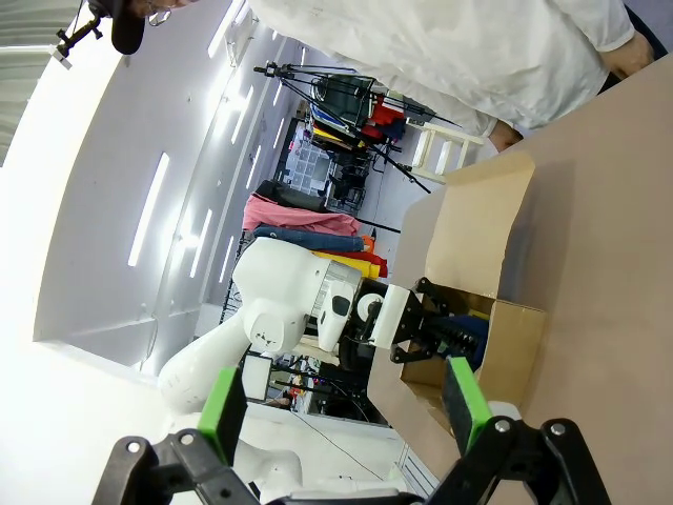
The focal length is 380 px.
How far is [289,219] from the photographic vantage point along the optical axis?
214.0cm

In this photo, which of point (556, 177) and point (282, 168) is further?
point (282, 168)

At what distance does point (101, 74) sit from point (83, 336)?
186.0 centimetres

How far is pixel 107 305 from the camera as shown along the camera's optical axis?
2.733 m

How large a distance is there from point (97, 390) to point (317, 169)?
4.301m

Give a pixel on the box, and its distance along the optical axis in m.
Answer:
[509,341], 0.433 m

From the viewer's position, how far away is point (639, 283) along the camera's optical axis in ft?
0.960

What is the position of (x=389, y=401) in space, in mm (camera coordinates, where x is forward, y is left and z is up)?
(910, -131, -354)

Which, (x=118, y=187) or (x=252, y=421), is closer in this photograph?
(x=252, y=421)

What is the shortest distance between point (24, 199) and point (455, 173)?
7.269 ft

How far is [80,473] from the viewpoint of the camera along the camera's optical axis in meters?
1.606

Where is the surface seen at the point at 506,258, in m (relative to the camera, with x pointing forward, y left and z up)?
(0.565, -0.269, 0.004)

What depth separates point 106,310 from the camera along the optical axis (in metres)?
2.732

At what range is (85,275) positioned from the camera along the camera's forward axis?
7.495 ft

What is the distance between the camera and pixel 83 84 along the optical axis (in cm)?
177.4

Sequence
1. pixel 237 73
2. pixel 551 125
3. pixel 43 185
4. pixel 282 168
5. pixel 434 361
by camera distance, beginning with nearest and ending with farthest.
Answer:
pixel 551 125, pixel 434 361, pixel 43 185, pixel 237 73, pixel 282 168

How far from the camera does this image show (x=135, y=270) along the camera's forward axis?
126.15 inches

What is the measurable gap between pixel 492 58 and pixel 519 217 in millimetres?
252
